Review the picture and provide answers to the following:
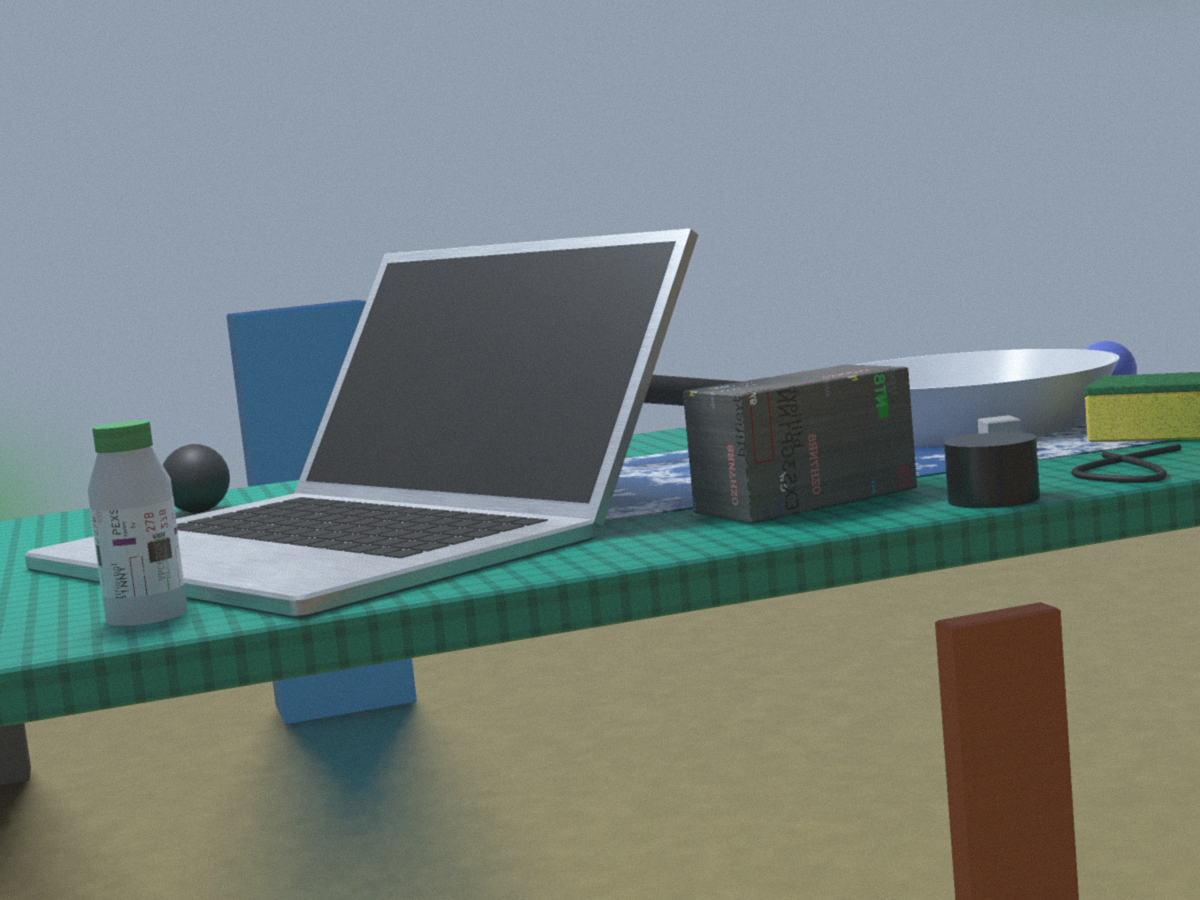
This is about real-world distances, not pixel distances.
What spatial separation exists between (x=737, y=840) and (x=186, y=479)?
2037mm

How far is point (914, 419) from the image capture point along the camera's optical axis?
1256 millimetres

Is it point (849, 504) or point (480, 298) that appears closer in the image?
point (849, 504)

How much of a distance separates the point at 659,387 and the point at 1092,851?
193.0cm

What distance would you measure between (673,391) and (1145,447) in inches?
13.22

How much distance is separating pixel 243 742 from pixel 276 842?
72.9 centimetres

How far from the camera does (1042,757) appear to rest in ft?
8.608

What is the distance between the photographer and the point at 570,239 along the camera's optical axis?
1.168 meters

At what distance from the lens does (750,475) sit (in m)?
1.032

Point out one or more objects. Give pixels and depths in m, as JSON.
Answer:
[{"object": "laptop", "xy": [450, 427], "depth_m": 1.173}]

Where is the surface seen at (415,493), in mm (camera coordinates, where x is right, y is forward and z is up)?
(-123, 1171, -29)

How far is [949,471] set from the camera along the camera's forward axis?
1034 mm

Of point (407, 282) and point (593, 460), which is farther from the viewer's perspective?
point (407, 282)

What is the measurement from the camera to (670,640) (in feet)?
15.080

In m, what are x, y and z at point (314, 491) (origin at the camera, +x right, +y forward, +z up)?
(-0.204, 1.254, -0.030)

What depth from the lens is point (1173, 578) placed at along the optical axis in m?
4.731

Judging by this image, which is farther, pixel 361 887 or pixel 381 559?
pixel 361 887

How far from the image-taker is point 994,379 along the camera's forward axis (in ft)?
4.722
